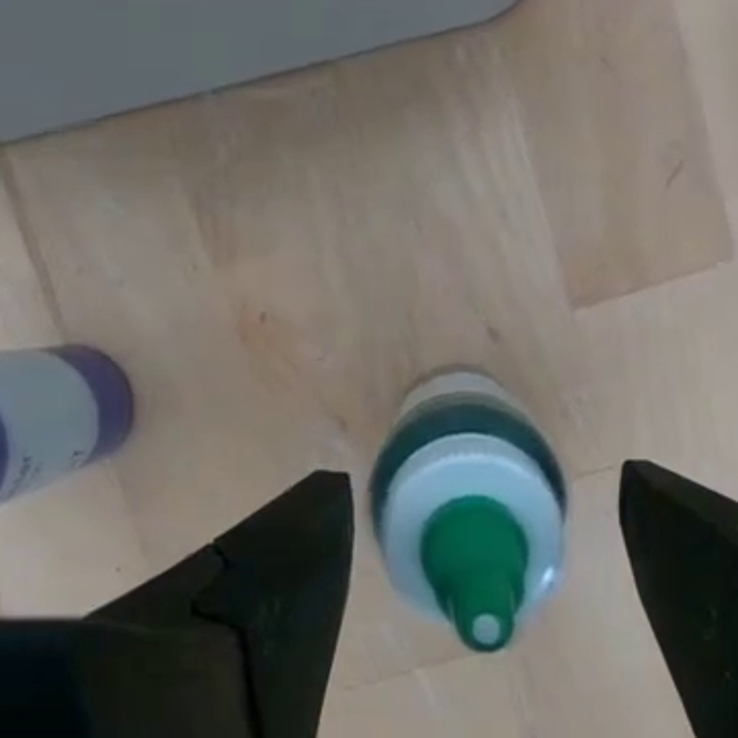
Judging by the image, how wide do you think the green-capped bottle seen at (470, 509) is?
[A] 3.3 cm [B] 6.0 cm
A
